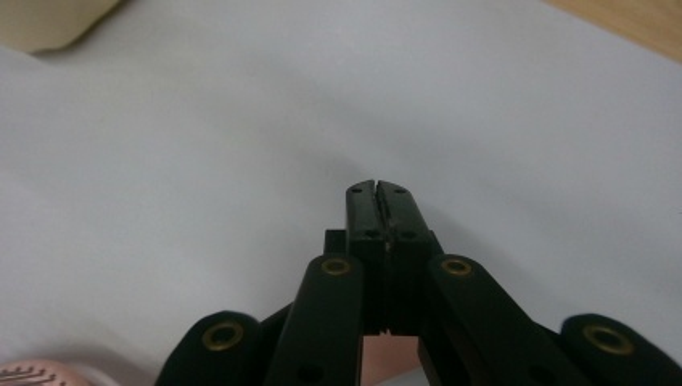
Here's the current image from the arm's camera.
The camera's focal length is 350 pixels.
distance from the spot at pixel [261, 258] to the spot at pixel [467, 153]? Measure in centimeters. It's about 9.9 cm.
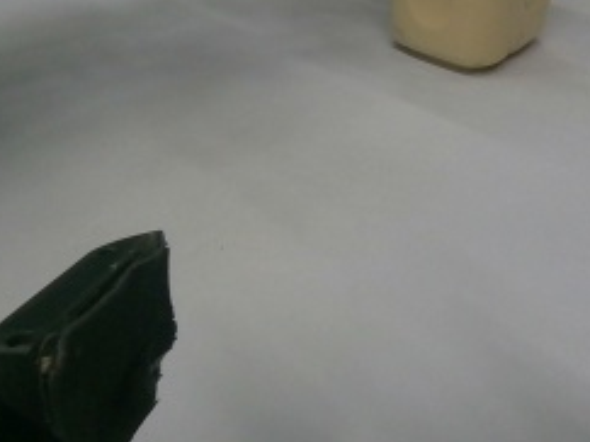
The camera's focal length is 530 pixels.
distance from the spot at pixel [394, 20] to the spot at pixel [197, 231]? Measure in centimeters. It's about 19.3 cm.
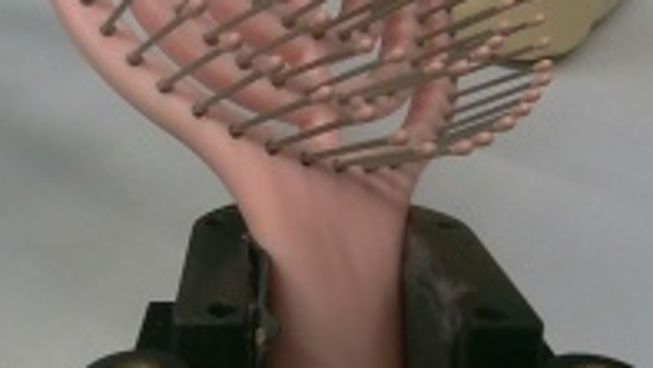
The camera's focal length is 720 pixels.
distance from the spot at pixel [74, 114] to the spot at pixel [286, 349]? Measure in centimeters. It's about 25.4 cm.
